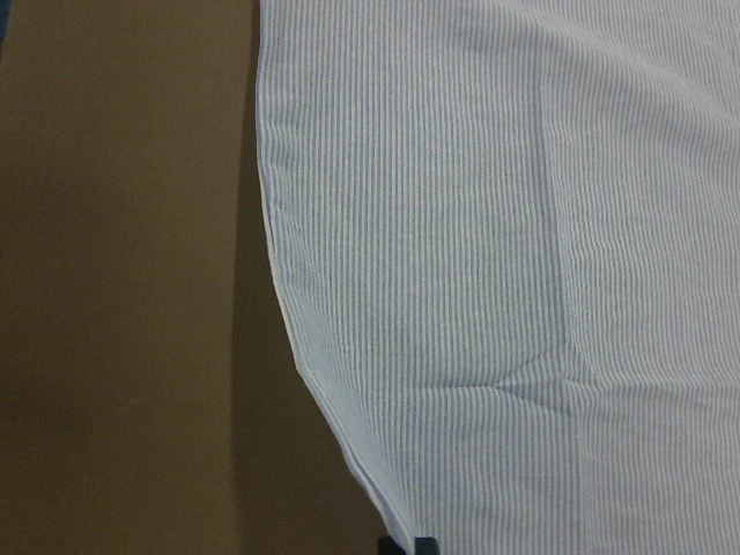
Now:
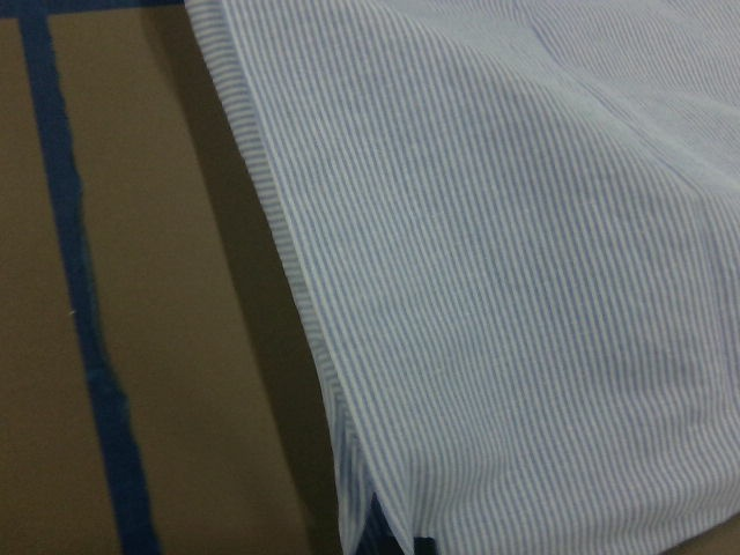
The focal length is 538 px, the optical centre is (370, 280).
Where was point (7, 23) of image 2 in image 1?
out of view
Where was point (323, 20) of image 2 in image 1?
out of view
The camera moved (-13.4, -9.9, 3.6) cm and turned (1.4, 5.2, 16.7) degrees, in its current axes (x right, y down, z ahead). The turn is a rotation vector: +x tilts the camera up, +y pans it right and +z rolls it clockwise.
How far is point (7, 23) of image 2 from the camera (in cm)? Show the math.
Match in image 1: out of view, so can't triangulate
Estimated depth ≈ 18.6 cm
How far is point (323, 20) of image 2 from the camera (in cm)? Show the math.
Match in image 1: out of view, so can't triangulate
Estimated depth ≈ 17.6 cm
